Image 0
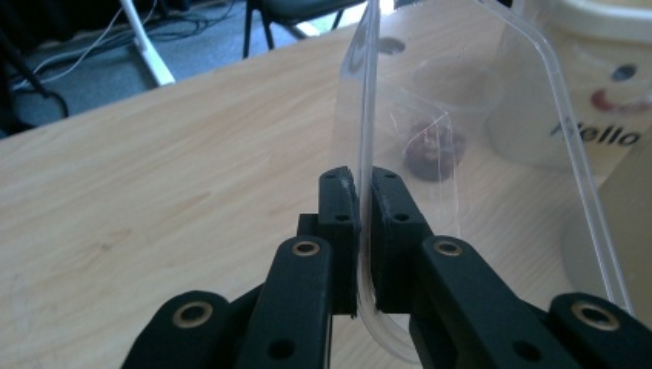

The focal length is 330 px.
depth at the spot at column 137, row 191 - 31 centimetres
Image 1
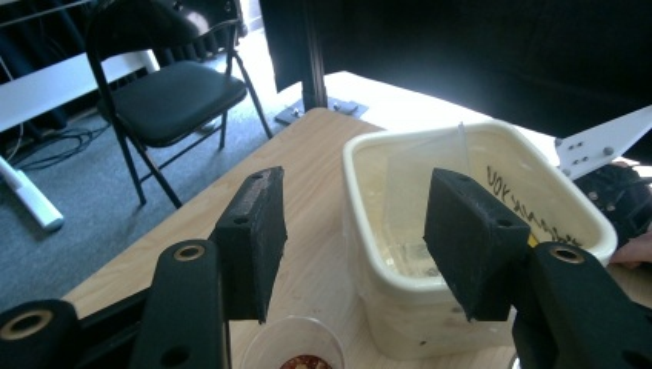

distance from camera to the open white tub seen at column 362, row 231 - 22 centimetres
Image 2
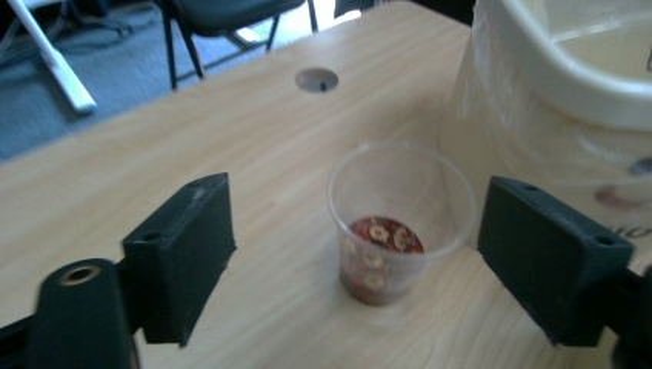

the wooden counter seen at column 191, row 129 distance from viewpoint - 32 centimetres
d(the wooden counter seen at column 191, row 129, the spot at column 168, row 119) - 3 centimetres
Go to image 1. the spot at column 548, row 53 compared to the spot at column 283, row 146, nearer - The spot at column 283, row 146
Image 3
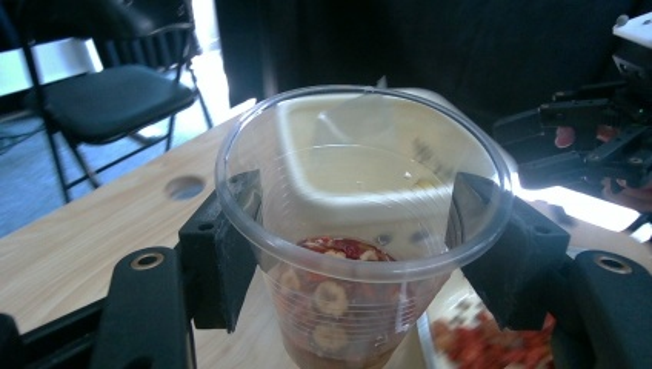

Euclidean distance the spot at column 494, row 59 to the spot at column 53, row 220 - 120 centimetres
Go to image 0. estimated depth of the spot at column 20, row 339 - 23 centimetres
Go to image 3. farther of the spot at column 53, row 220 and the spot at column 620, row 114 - The spot at column 53, row 220
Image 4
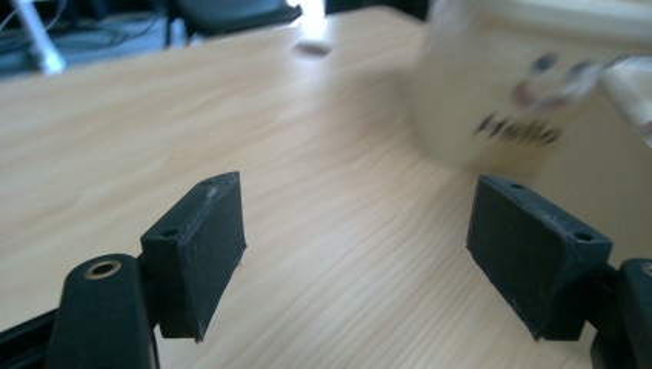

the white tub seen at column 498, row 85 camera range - 25 centimetres
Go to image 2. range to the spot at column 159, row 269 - 7 centimetres
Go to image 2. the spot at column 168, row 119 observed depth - 33 centimetres
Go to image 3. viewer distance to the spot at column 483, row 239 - 7 centimetres
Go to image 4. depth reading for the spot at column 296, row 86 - 38 centimetres
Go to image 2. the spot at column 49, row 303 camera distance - 6 centimetres
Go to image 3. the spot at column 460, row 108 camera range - 122 centimetres
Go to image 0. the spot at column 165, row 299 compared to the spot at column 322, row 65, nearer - The spot at column 165, row 299
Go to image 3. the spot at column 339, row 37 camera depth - 135 centimetres
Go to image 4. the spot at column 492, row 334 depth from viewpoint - 20 centimetres
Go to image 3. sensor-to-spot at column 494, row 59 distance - 108 centimetres
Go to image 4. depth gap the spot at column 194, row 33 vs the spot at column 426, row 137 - 59 centimetres
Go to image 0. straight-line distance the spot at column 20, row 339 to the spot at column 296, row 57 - 40 centimetres
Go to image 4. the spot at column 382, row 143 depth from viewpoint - 32 centimetres
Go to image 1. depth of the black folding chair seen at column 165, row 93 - 103 centimetres
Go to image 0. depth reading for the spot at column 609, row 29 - 22 centimetres
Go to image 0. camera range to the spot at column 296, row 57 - 46 centimetres
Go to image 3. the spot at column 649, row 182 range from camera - 23 centimetres
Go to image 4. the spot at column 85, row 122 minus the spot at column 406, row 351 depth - 10 centimetres
